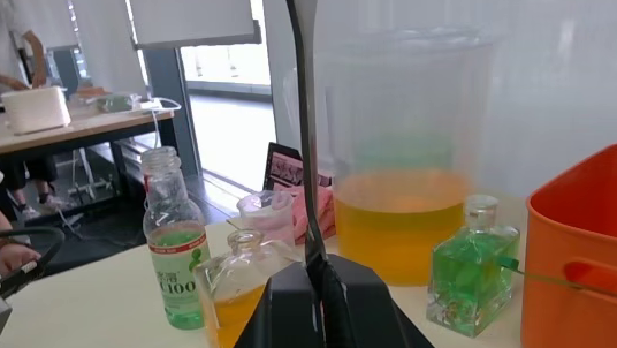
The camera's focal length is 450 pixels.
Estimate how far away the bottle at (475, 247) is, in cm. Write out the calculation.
Physical size ≈ 14.1 cm
Edges: (463, 333), (483, 195)
Size in pixels = √((483 - 463)² + (333 - 195)²) = 139 px
Distance = focal length × physical size / size in pixels = 450 × 14.1 / 139 = 45.6 cm
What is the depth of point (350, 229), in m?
0.582
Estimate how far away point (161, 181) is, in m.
0.460
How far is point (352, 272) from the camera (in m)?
0.082
